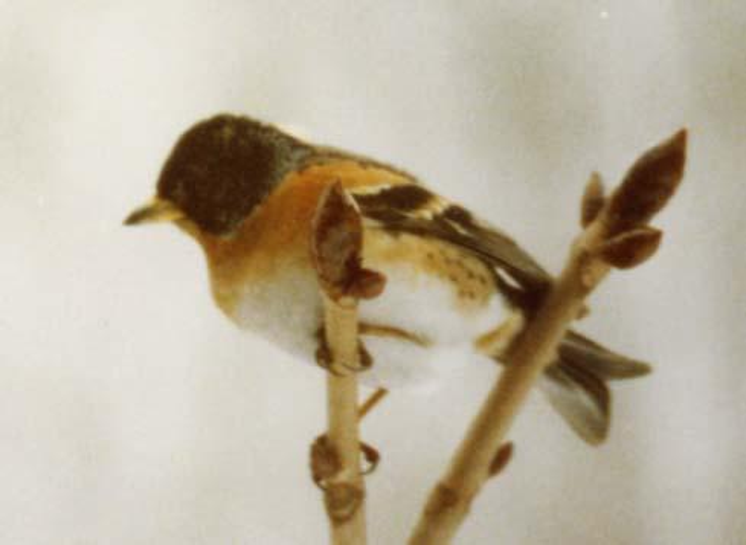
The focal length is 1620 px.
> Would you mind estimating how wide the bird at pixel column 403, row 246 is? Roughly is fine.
About 0.06 meters.
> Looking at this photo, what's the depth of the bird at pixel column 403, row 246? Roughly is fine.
Estimated at 0.43 meters.
